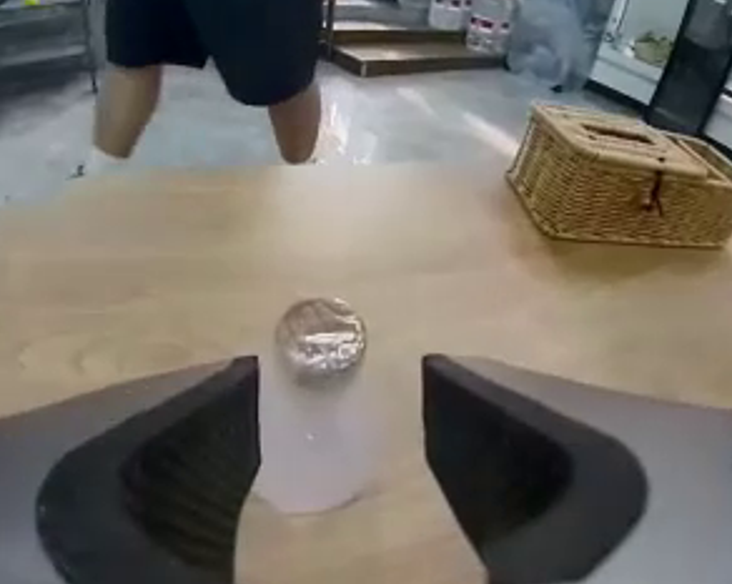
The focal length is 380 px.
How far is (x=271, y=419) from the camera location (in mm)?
227

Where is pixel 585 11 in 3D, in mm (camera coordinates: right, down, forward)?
(1620, -1855, 1958)

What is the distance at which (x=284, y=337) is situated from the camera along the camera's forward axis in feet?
0.841

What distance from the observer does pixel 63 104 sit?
4.242 ft

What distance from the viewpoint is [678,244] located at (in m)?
0.394

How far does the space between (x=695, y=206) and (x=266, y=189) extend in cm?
47.4

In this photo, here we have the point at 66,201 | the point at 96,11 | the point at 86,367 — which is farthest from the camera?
the point at 96,11

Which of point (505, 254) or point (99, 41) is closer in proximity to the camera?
point (505, 254)

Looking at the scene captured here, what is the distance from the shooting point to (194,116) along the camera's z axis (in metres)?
1.377

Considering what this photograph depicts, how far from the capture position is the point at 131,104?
0.686 metres

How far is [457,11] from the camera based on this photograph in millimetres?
2422

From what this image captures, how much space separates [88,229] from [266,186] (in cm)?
17.3

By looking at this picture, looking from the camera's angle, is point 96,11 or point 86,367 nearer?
point 86,367

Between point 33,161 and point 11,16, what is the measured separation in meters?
0.908

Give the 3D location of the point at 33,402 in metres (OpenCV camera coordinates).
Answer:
(-0.198, 0.082, 0.194)

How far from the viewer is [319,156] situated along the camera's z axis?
131.1cm

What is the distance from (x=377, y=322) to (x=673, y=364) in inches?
10.15

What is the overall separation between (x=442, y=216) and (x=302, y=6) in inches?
17.39

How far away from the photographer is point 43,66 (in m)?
1.377

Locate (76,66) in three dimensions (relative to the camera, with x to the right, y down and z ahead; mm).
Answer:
(-1649, -1148, 1513)

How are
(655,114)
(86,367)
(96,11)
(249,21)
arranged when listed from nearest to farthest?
(86,367)
(249,21)
(96,11)
(655,114)

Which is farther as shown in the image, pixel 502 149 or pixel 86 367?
pixel 502 149

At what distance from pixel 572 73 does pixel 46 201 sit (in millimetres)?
3221
